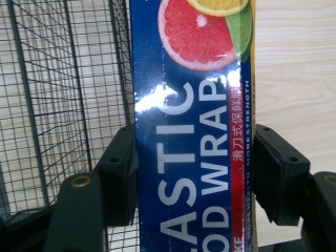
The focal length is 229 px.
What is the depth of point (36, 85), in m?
0.302
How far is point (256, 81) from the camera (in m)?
0.340
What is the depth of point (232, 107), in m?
0.081
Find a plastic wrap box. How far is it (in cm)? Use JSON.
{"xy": [193, 105], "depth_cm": 8.2}
